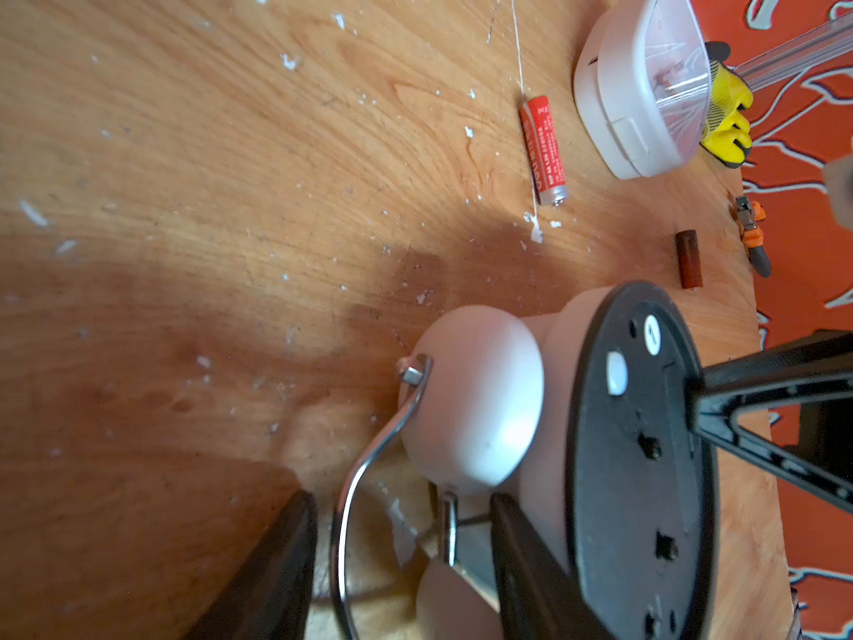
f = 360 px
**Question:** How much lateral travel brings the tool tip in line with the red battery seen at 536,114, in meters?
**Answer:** 0.063 meters to the right

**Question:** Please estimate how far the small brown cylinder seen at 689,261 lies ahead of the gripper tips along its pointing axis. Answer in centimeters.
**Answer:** 23.2 centimeters

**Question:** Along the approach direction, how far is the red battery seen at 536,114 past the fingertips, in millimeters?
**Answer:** 133 millimeters

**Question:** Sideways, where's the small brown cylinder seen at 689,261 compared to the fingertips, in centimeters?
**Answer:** 24.5 centimeters to the right

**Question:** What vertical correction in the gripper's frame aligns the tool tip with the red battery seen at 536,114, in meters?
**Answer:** 0.088 meters up

